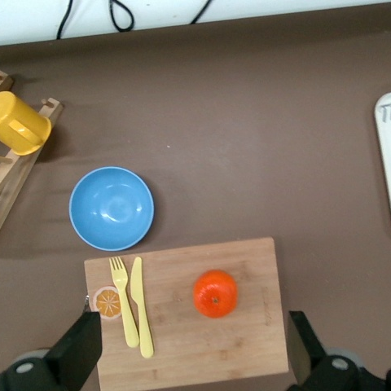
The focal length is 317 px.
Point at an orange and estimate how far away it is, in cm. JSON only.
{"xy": [216, 293], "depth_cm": 48.6}
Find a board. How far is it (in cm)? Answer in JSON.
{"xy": [229, 342], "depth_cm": 54.5}
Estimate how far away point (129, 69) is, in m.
0.558
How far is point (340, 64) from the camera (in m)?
0.562
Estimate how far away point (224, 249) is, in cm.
54.5
